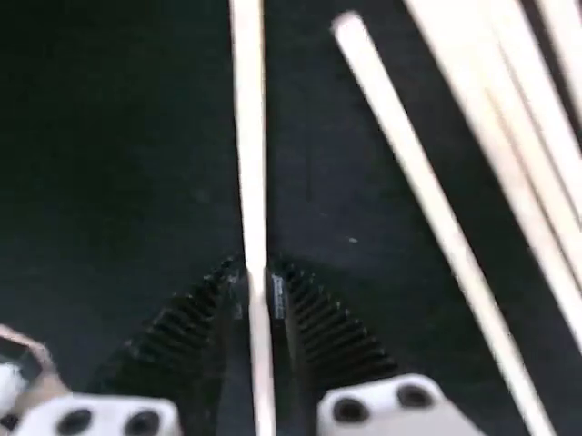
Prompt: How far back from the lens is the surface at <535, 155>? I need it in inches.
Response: 3.9 inches

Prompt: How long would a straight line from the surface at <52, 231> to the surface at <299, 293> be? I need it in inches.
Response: 2.8 inches

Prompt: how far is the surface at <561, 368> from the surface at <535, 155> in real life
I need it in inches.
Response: 3.1 inches

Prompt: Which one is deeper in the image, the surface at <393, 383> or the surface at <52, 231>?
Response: the surface at <52, 231>

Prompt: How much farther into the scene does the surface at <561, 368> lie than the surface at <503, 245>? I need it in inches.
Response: 0.8 inches

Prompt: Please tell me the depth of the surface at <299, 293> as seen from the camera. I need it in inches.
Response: 4.3 inches

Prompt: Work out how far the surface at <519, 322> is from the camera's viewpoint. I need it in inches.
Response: 4.9 inches

